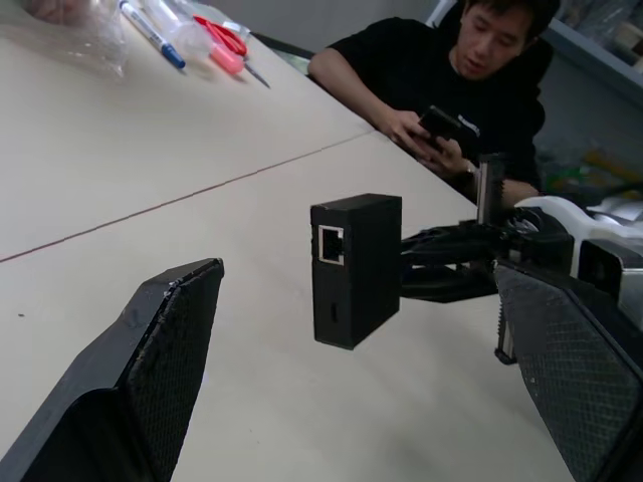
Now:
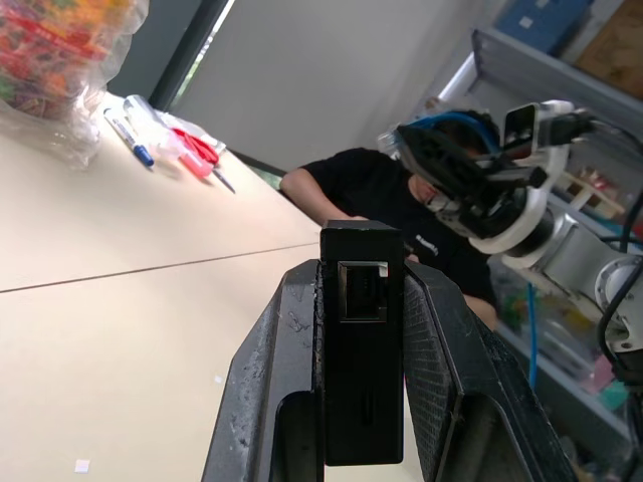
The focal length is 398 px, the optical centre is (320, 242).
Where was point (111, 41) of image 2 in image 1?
out of view
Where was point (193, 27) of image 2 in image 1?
out of view
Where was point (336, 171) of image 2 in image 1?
[369, 50]
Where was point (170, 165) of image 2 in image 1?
[201, 64]
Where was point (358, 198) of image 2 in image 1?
[394, 79]
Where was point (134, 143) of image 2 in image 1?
[160, 42]
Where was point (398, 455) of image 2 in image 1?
on the gripper
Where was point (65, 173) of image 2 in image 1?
[102, 89]
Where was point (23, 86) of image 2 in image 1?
out of view
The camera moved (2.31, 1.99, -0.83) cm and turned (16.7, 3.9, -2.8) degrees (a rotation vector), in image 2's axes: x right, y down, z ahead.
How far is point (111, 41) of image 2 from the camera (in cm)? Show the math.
Same point in image 1: out of view, so can't triangulate
Depth ≈ 32.7 cm
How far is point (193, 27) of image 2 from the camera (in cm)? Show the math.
Same point in image 1: out of view, so can't triangulate
Depth ≈ 83.5 cm
